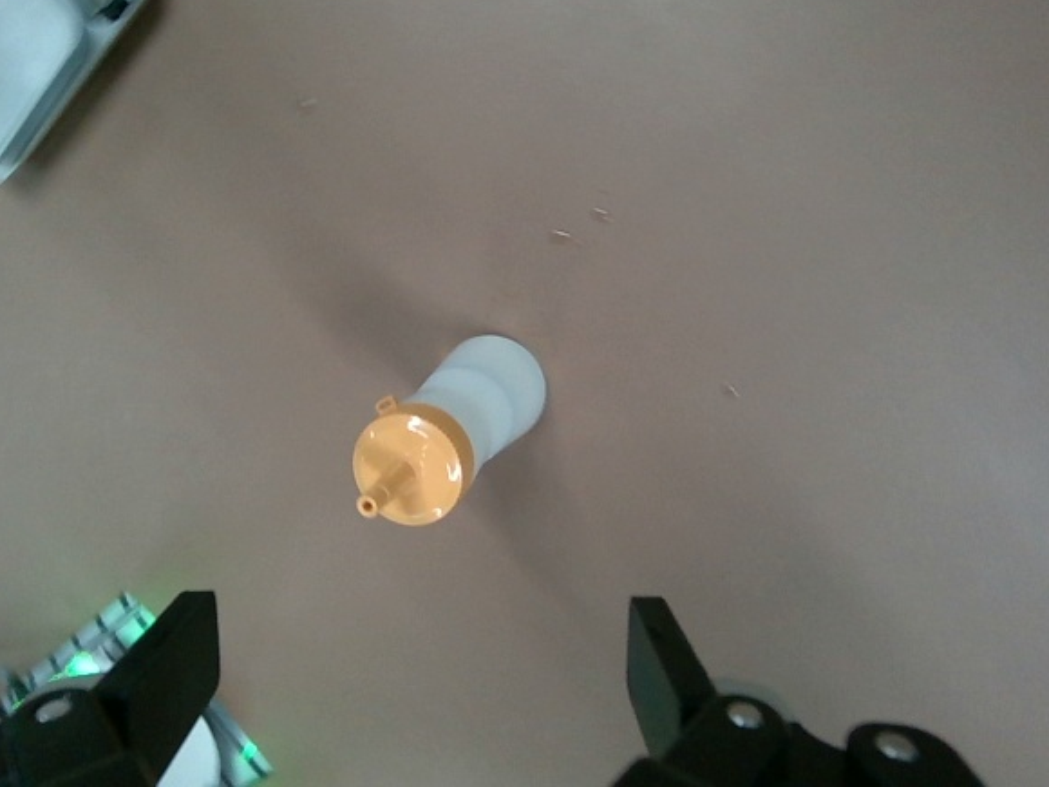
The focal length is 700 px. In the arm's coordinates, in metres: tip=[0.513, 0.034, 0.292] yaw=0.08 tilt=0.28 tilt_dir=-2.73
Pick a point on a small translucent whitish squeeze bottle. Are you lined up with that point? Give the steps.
Small translucent whitish squeeze bottle: pixel (427, 444)
Where the gripper would land: (576, 356)
Offset right in the image: about -0.043 m
Offset up in the image: about -0.005 m
Image right, in the arm's axes = (cos(yaw), sin(yaw)) = (cos(0.08), sin(0.08)) = (0.997, 0.080)
Image up, in the arm's axes = (-sin(yaw), cos(yaw)) = (-0.080, 0.997)
Move = offset right * image right + offset up * image up = -0.043 * (0.997, 0.080) + (-0.005) * (-0.080, 0.997) = (-0.042, -0.008) m
New position = tip + move = (0.513, 0.034) + (-0.042, -0.008) = (0.471, 0.026) m
Length of the move = sqrt((-0.042)^2 + (-0.008)^2) = 0.043 m
Lined up (within 0.02 m)? 0.043 >= 0.02, so no
